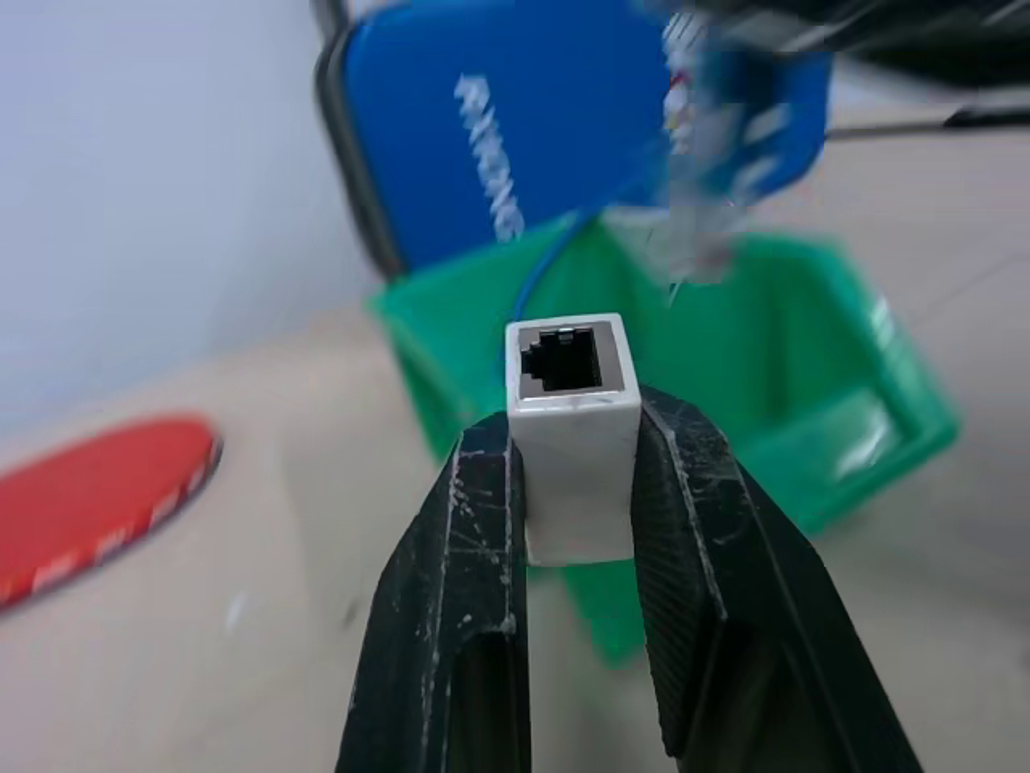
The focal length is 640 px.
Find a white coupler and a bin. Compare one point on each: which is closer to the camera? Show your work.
White coupler: at (570, 422), depth ≈ 8.4 cm
Bin: at (837, 387), depth ≈ 18.2 cm
Compare the depths: 8.4 < 18.2
Closer to the camera: white coupler
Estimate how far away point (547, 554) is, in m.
0.098
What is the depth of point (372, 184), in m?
0.381
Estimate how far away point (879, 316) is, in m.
0.167
